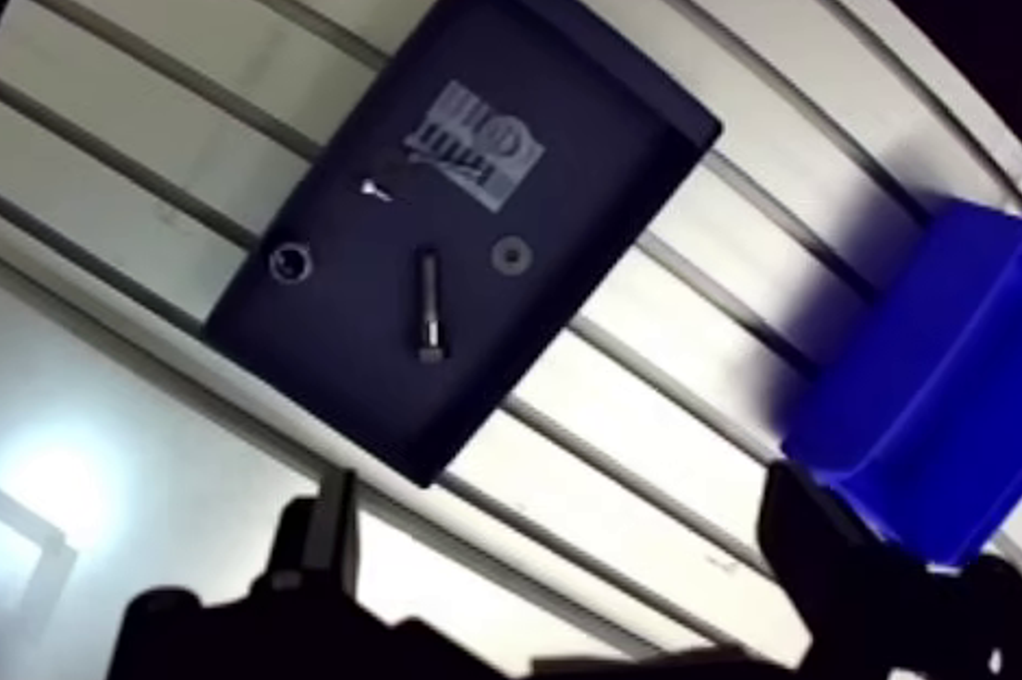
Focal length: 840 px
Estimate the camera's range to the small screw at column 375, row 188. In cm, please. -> Close to 35.1 centimeters.
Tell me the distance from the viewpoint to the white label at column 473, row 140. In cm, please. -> The depth is 34.8 centimeters.
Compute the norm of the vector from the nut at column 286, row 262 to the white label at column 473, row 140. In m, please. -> Just about 0.098 meters.
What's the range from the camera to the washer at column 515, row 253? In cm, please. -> Depth: 36.7 centimeters.
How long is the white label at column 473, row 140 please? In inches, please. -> I'd say 2.0 inches.
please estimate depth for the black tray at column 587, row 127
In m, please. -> Maybe 0.347 meters.
